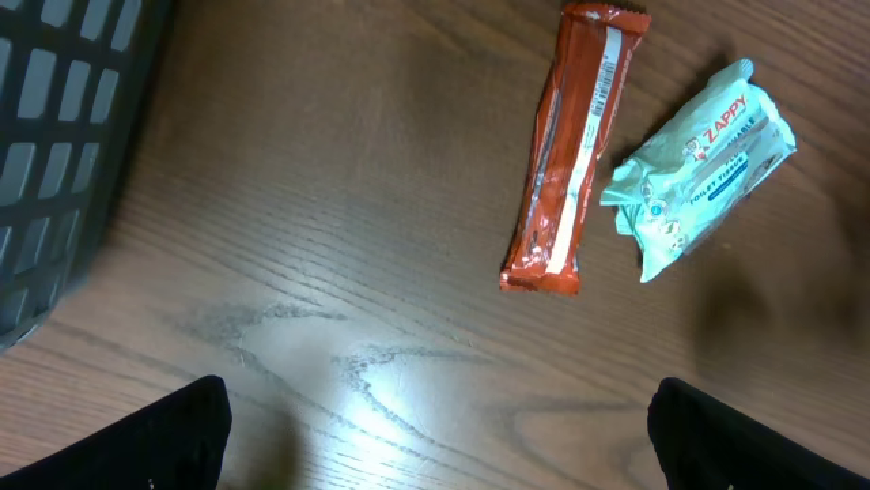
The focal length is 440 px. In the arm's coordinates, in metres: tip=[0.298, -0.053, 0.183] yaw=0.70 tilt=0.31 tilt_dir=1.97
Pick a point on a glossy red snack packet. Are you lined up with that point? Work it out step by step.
Glossy red snack packet: at (602, 29)
Going straight down, the gripper lands at: (408, 250)
Error right in the image ≈ 0.112 m
Error up in the image ≈ 0.133 m
Image right, in the arm's axes = (cos(yaw), sin(yaw)) = (cos(0.70), sin(0.70)) = (0.765, 0.644)
Image up, in the arm's axes = (-sin(yaw), cos(yaw)) = (-0.644, 0.765)
Move = error right × image right + error up × image up = 0.112 × (0.765, 0.644) + 0.133 × (-0.644, 0.765) = (0.000, 0.174) m
New position = tip + move = (0.298, -0.053) + (0.000, 0.174) = (0.298, 0.121) m
Length of the move = √(0.000² + 0.174²) = 0.174 m
Lined up (within 0.02 m)? 0.174 ≥ 0.02, so no
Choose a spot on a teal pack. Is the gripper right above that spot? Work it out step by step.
Teal pack: at (723, 143)
Going straight down, the gripper lands at: (408, 250)
Error right in the image ≈ 0.181 m
Error up in the image ≈ 0.069 m
Image right, in the arm's axes = (cos(yaw), sin(yaw)) = (cos(0.70), sin(0.70)) = (0.765, 0.644)
Image up, in the arm's axes = (-sin(yaw), cos(yaw)) = (-0.644, 0.765)
Move = error right × image right + error up × image up = 0.181 × (0.765, 0.644) + 0.069 × (-0.644, 0.765) = (0.094, 0.169) m
New position = tip + move = (0.298, -0.053) + (0.094, 0.169) = (0.392, 0.116) m
Length of the move = √(0.094² + 0.169²) = 0.193 m
Lined up (within 0.02 m)? 0.193 ≥ 0.02, so no
